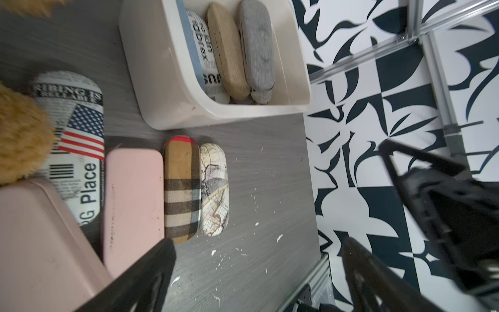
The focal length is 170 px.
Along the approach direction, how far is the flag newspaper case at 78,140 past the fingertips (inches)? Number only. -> 4.4
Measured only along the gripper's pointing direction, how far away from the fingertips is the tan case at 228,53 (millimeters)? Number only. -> 255
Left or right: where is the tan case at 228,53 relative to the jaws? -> left
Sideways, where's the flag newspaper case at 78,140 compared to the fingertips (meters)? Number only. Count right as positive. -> -0.193
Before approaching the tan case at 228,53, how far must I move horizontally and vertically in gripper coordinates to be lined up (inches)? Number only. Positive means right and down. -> -1.6, -3.6
